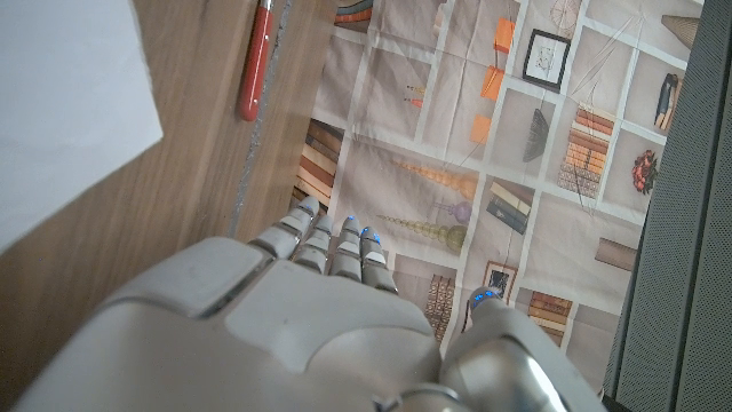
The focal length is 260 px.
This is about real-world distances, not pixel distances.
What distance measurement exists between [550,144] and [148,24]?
27.50 inches

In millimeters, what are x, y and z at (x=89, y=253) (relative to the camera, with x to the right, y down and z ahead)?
(-131, 17, 120)

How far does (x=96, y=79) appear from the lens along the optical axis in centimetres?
10.5

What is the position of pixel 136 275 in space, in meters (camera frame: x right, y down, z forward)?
(-0.139, 0.033, 0.152)

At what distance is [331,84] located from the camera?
542 millimetres

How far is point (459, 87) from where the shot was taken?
1.836 feet

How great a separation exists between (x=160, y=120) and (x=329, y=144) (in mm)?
412

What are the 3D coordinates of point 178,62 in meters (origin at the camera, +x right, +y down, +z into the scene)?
(-0.109, -0.081, 0.146)

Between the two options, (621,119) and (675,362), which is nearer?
(621,119)

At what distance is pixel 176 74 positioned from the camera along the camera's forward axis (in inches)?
5.78

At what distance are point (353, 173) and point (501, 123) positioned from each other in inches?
13.62

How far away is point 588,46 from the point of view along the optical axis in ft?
1.91

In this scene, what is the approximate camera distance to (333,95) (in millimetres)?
543

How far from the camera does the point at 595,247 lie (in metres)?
0.61

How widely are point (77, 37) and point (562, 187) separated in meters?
0.74

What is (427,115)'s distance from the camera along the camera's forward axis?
559 mm

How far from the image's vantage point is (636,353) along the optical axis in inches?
45.62

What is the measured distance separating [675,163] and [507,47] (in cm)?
127.1

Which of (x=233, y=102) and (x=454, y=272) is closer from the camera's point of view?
(x=233, y=102)

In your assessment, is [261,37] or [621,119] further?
[621,119]

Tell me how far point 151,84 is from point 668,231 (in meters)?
1.78

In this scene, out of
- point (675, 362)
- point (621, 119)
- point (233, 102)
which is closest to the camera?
point (233, 102)

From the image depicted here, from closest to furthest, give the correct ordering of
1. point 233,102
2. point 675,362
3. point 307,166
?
point 233,102 → point 307,166 → point 675,362
